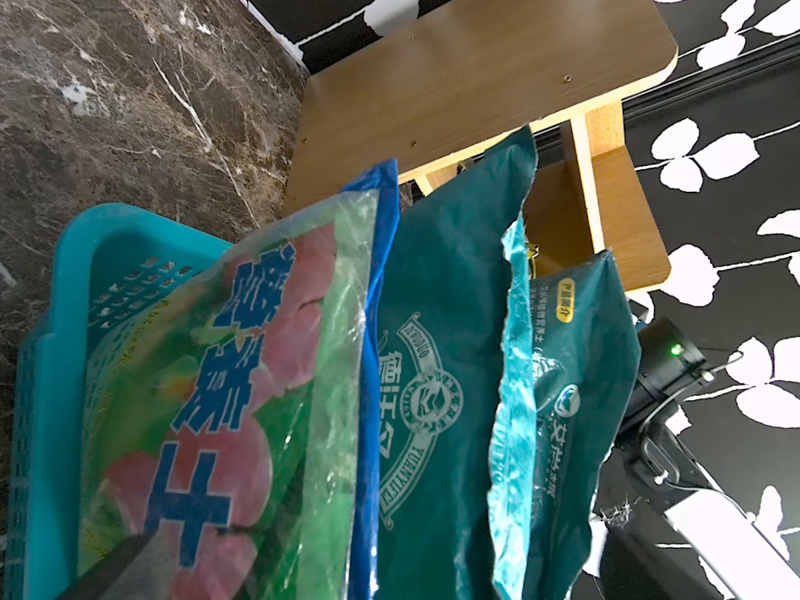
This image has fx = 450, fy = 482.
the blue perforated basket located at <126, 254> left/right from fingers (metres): left by 0.126
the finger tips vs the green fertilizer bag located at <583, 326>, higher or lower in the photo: lower
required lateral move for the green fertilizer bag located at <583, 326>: right
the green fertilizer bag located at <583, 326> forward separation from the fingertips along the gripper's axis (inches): 6.0
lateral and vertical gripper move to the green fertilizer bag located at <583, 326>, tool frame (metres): right by 0.108; down by 0.035
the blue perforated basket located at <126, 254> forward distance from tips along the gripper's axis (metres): 0.140
